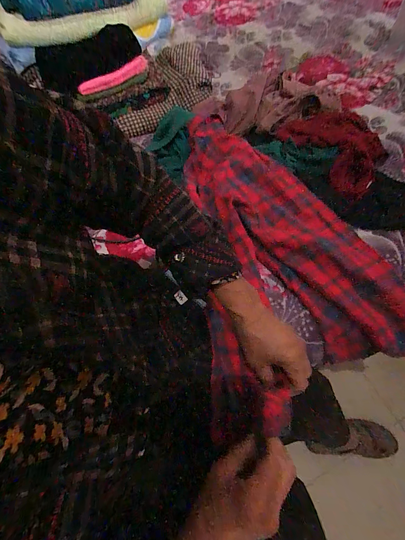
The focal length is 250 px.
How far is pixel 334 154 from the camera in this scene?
575 mm

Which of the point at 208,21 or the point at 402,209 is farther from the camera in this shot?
the point at 208,21

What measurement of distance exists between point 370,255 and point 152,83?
0.673 metres

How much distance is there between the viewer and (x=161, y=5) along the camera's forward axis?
76.0 centimetres

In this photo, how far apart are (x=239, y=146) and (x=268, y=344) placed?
0.479 m

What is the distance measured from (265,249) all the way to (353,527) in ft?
2.730

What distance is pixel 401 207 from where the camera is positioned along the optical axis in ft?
1.805

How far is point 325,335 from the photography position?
17.76 inches

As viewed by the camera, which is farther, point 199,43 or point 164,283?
point 199,43

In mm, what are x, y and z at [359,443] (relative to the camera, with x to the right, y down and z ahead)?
(401, 444, 644)

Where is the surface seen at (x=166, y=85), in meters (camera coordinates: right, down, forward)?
(-0.098, -0.501, 0.685)

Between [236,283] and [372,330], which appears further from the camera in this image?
[372,330]

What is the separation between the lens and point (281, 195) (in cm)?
53.9

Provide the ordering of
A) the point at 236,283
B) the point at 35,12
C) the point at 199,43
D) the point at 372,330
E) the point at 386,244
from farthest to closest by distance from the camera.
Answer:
the point at 199,43, the point at 35,12, the point at 386,244, the point at 372,330, the point at 236,283

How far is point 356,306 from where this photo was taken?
17.53 inches

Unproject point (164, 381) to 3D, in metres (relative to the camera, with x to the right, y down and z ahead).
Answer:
(-0.045, 0.134, 0.304)

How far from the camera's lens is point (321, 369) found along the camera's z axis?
0.457 metres

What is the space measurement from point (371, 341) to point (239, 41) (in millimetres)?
1087

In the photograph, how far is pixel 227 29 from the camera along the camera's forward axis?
94.1cm

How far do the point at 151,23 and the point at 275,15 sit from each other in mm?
594

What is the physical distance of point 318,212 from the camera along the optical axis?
1.748 feet

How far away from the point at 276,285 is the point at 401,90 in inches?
30.92

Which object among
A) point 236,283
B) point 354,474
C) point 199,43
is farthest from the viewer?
point 199,43
